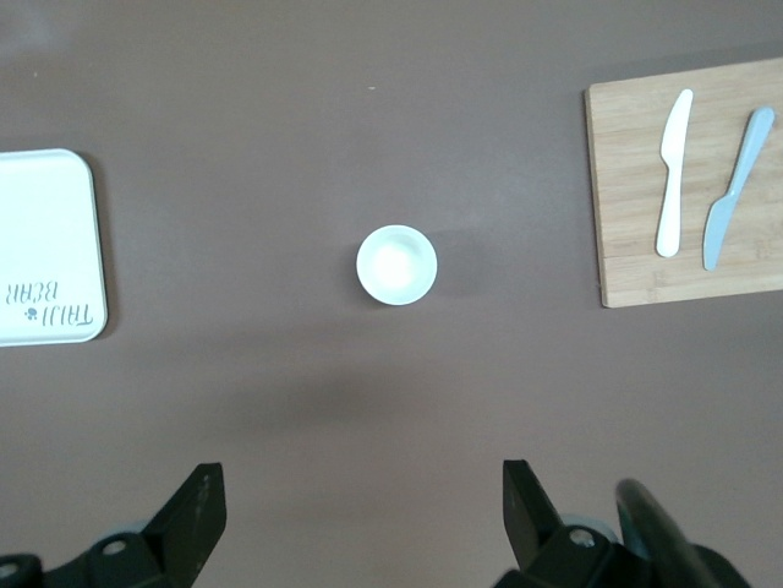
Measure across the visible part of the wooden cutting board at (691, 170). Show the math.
True size ≈ 23.7 cm
Opposite edges: (682, 72), (703, 297)
Size in the image = √((703 - 682)² + (297 - 72)²) = 226 px
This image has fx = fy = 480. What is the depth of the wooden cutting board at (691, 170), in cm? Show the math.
Distance from the camera = focal length × true size / size in the image = 480 × 23.7 / 226 = 50.3 cm
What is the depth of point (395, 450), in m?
0.551
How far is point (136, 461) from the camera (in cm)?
56.7
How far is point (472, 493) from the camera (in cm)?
55.1
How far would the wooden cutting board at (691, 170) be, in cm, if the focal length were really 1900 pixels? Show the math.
Distance from the camera = focal length × true size / size in the image = 1900 × 23.7 / 226 = 199.2 cm
